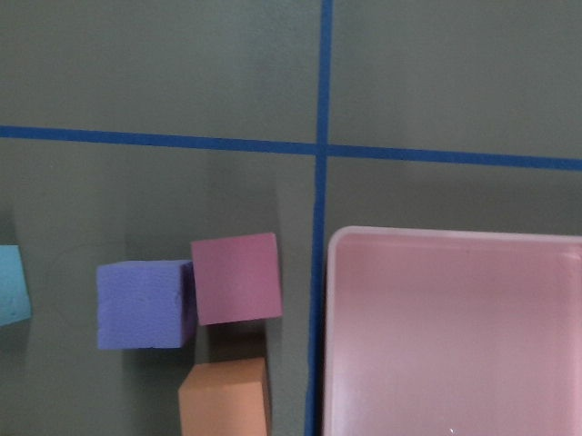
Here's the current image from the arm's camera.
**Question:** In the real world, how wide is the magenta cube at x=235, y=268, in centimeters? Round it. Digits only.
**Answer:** 6

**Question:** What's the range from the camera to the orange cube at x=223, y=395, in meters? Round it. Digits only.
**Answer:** 0.28

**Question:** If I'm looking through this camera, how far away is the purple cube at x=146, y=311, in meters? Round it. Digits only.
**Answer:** 0.28

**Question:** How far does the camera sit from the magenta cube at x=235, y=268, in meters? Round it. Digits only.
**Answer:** 0.28

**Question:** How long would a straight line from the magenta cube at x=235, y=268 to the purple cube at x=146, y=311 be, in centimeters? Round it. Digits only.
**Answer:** 6

